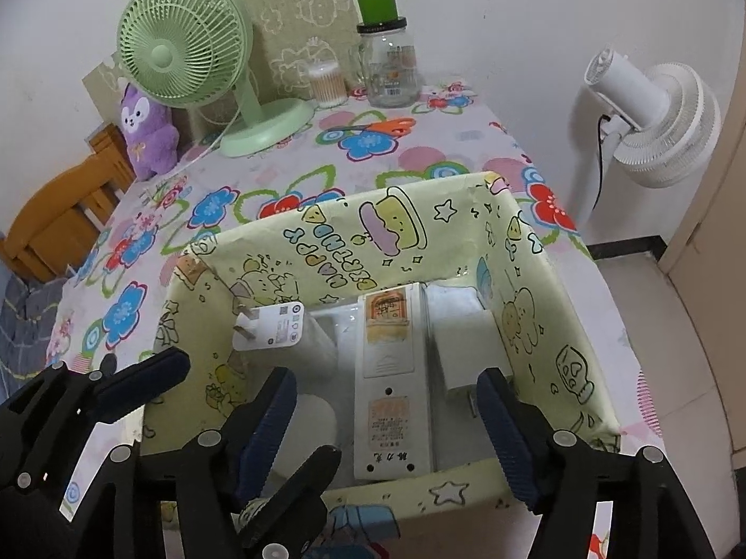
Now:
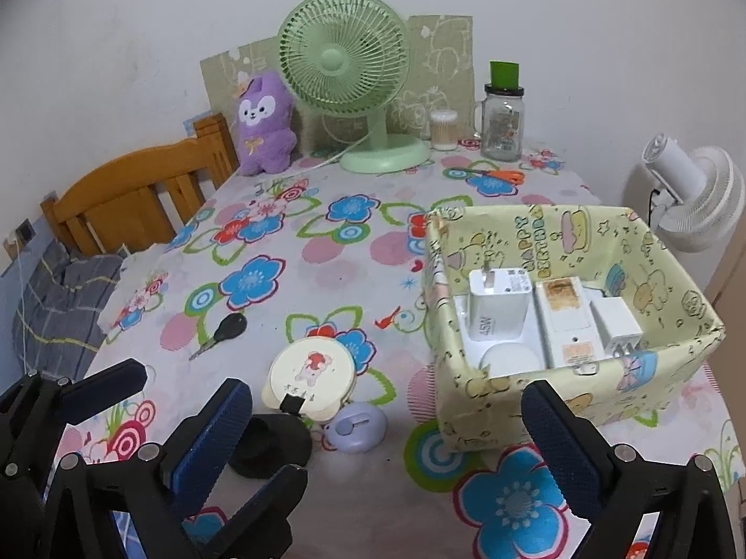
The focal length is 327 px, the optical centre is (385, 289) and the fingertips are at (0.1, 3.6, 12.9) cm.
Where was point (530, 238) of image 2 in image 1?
[319, 250]
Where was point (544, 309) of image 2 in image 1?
[357, 342]
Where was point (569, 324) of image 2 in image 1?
[386, 367]
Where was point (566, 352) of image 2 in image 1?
[372, 412]
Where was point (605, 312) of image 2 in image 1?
[445, 346]
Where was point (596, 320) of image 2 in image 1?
[429, 360]
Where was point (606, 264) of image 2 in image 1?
[471, 256]
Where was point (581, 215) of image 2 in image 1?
[395, 202]
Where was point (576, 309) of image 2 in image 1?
[402, 342]
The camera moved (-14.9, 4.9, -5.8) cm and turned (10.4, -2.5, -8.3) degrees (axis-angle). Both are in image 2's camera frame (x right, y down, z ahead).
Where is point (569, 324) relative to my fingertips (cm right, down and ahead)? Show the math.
Match in image 1: (386, 367)
Lens distortion: too large to triangulate
Depth by eye: about 23.1 cm
Right of the camera: about 14.8 cm
Down from the camera: about 2.8 cm
From the fingertips = (right, down, depth) - fingertips = (14.8, 2.8, 23.1) - (0.1, 3.6, 12.9) = (14.7, -0.8, 10.2) cm
Between the fingers? no
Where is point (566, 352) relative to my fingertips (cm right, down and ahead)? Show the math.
Match in image 1: (372, 412)
Lens distortion: too large to triangulate
Depth by eye: about 21.6 cm
Right of the camera: about 13.6 cm
Down from the camera: about 4.7 cm
From the fingertips = (right, down, depth) - fingertips = (13.6, 4.7, 21.6) - (0.1, 3.6, 12.9) = (13.5, 1.1, 8.7) cm
Between the fingers? no
